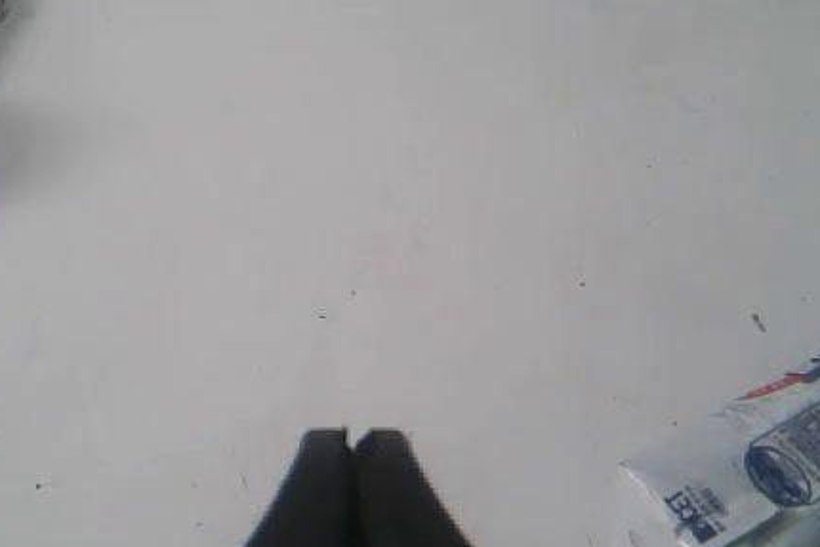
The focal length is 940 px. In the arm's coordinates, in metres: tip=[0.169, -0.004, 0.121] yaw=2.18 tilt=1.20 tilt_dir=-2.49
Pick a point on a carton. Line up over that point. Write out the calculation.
Carton: pixel (811, 500)
Going straight down, the gripper lands: below the picture
Offset right in the picture ≈ 0.087 m
Offset up in the picture ≈ 0.041 m
Picture right, in the arm's axes = (cos(yaw), sin(yaw)) = (cos(2.18), sin(2.18)) = (-0.572, 0.820)
Picture up, in the arm's axes = (-sin(yaw), cos(yaw)) = (-0.820, -0.572)
Move = offset right · picture right + offset up · picture up = 0.087 · (-0.572, 0.820) + 0.041 · (-0.820, -0.572) = (-0.083, 0.048) m
Target = tip + move = (0.169, -0.004) + (-0.083, 0.048) = (0.086, 0.044) m
Length of the move = √((-0.083)² + 0.048²) = 0.096 m
Lined up to begin with (within 0.02 m)? 0.096 ≥ 0.02, so no
